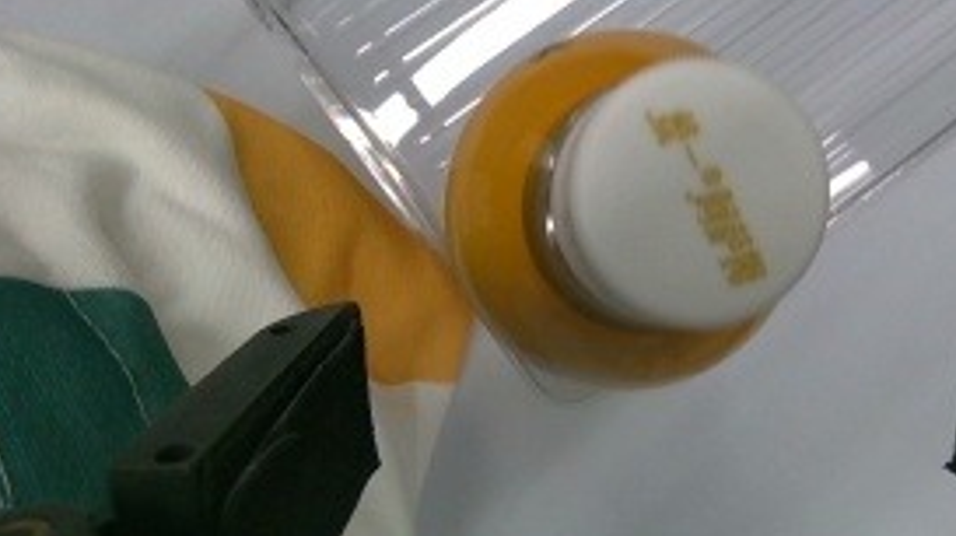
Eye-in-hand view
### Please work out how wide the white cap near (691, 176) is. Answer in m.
0.03

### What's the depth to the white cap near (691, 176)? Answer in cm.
8

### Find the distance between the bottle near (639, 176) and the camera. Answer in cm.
8

